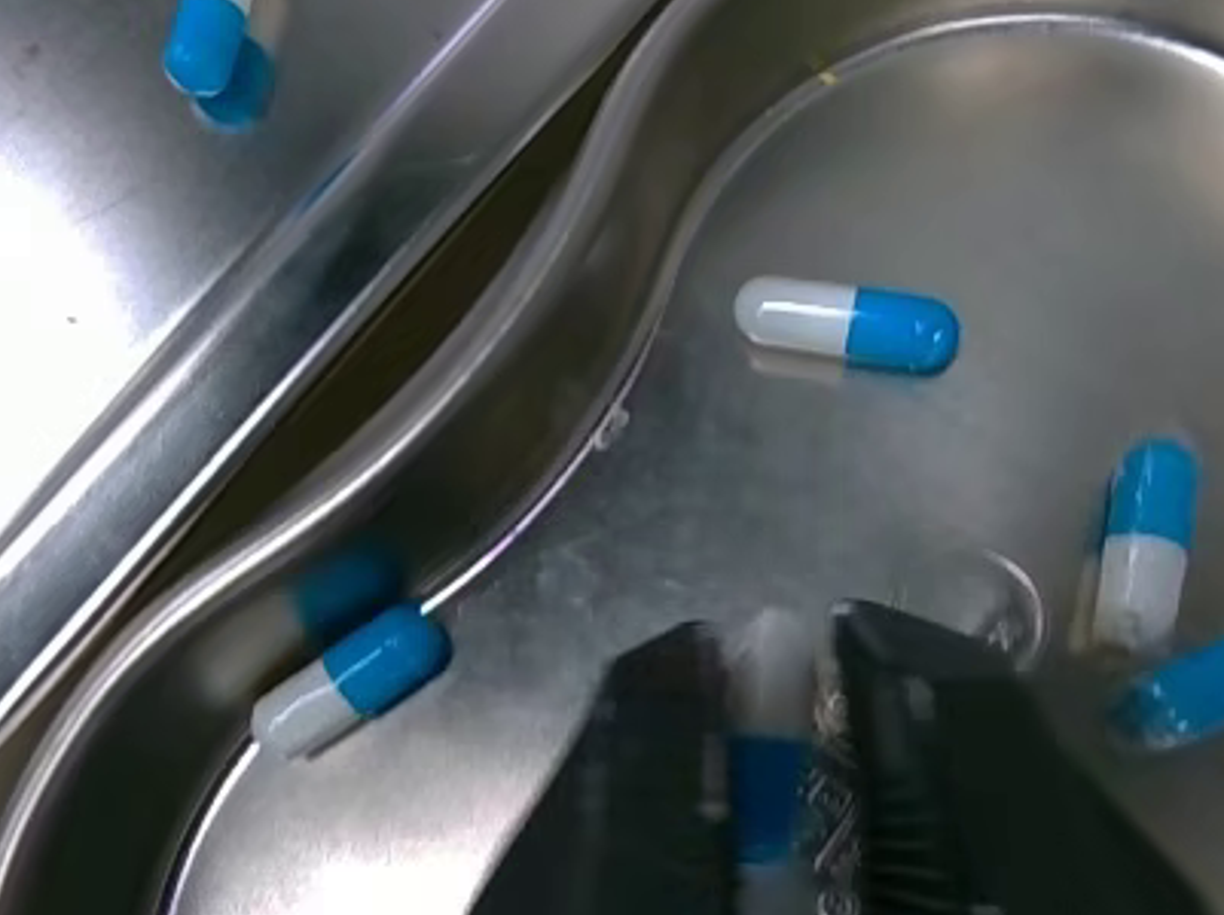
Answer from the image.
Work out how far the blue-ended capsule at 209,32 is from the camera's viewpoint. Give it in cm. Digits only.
14
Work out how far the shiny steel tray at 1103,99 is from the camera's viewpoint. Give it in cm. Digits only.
12
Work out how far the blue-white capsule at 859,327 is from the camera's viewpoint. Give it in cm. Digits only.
12
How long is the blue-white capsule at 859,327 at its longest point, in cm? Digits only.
2
